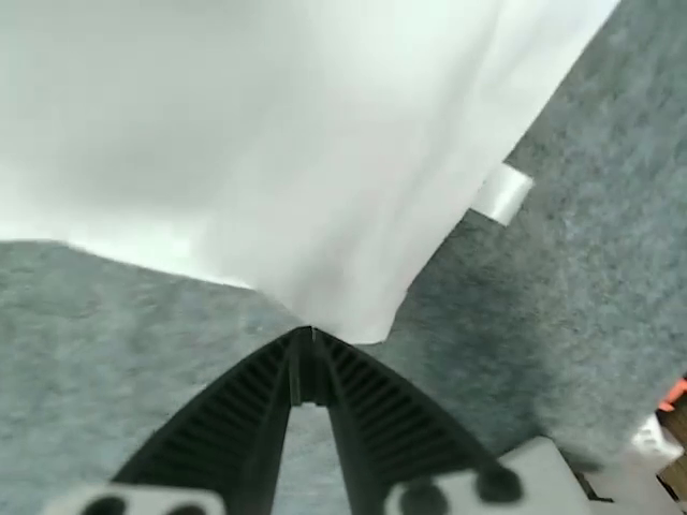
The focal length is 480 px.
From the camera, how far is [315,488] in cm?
23.8

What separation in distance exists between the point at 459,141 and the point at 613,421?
0.531ft

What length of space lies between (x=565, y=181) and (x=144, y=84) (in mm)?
139

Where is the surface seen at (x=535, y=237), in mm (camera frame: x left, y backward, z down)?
(-72, -180, -8)

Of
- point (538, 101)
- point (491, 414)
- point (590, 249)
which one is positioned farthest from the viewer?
point (491, 414)

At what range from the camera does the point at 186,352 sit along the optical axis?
191 millimetres

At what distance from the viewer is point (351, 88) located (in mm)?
143

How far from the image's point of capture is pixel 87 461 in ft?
0.709

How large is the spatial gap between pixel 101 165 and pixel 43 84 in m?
0.026

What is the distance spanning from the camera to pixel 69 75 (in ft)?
0.440

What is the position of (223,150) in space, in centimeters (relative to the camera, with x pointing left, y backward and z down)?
(3.6, -15.0, -3.3)

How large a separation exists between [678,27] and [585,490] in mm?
194

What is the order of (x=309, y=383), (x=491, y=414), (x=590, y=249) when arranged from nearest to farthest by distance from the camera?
(x=309, y=383), (x=590, y=249), (x=491, y=414)

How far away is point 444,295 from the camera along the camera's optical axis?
190 mm

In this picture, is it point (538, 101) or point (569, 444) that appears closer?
point (538, 101)

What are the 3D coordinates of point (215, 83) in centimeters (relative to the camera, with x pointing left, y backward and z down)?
(3.6, -13.9, -5.0)

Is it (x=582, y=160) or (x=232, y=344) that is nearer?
(x=582, y=160)

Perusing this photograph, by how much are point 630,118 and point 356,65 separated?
0.093m

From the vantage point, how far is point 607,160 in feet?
0.545

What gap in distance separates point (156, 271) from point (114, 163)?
4.1 cm

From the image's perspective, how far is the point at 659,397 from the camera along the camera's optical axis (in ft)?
0.732

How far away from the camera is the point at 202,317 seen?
184 mm

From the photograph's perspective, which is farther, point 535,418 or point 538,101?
point 535,418
